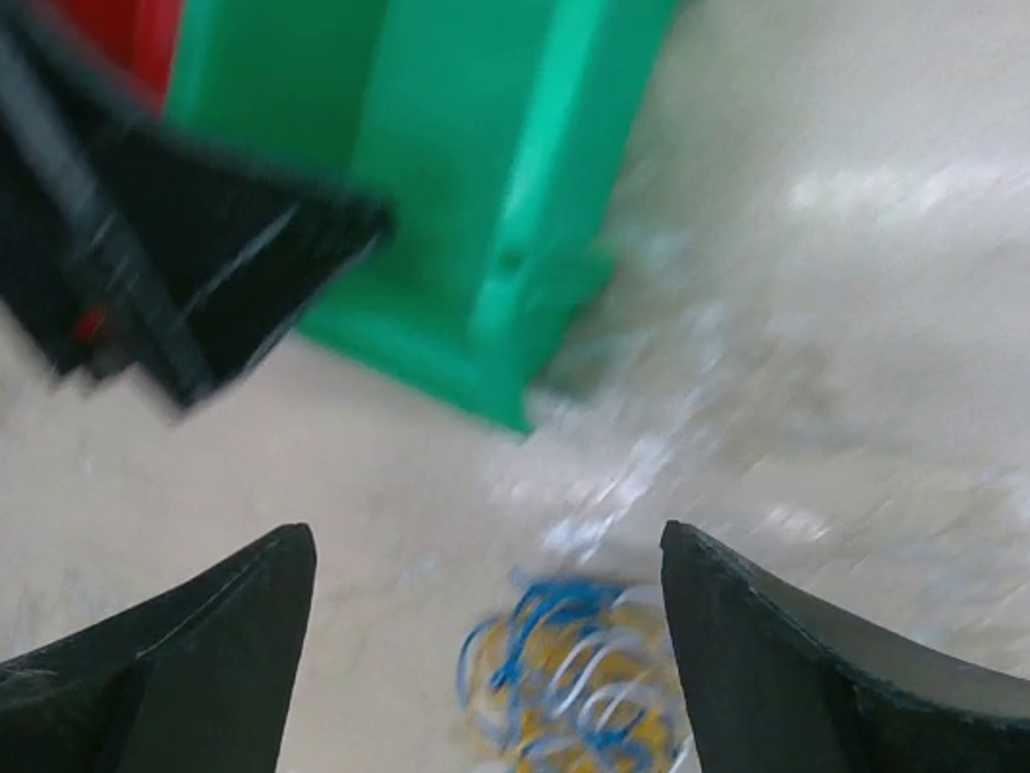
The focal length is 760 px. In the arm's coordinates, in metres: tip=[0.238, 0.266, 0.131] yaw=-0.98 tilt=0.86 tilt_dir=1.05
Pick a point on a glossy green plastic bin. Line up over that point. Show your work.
Glossy green plastic bin: pixel (472, 95)
Where the gripper would land: (649, 465)
Gap right in the image ≈ -0.060 m
Gap up in the image ≈ 0.123 m
Image right, in the arm's axes = (cos(yaw), sin(yaw)) = (cos(-0.98), sin(-0.98)) = (0.557, -0.830)
Image up, in the arm's axes = (-sin(yaw), cos(yaw)) = (0.830, 0.557)
Move = gap right × image right + gap up × image up = -0.060 × (0.557, -0.830) + 0.123 × (0.830, 0.557) = (0.069, 0.118) m
New position = tip + move = (0.238, 0.266) + (0.069, 0.118) = (0.307, 0.384) m
Distance to move = √(0.069² + 0.118²) = 0.137 m
Lined up before the move (within 0.02 m)? 0.137 ≥ 0.02, so no
